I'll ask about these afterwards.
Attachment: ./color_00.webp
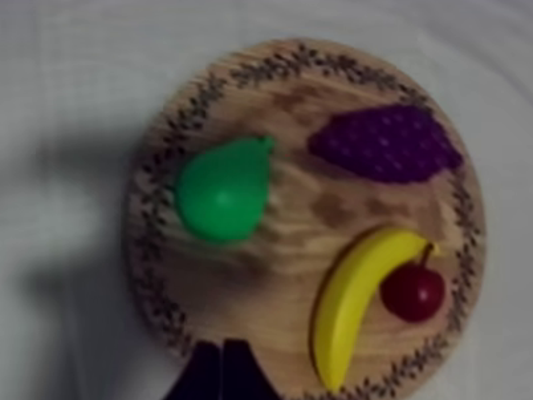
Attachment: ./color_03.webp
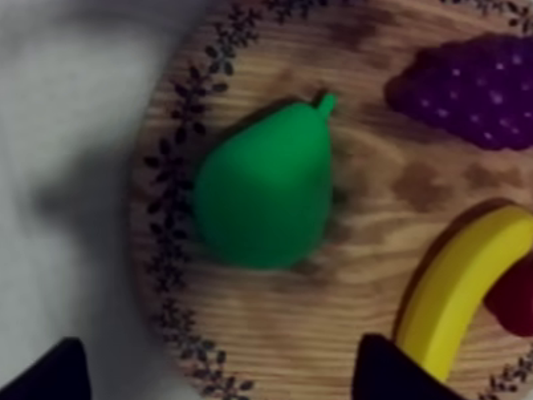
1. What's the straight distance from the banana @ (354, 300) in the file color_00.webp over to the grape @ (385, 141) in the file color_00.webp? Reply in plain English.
Close to 4.7 in.
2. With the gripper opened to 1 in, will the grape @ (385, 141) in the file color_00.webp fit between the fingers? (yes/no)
No
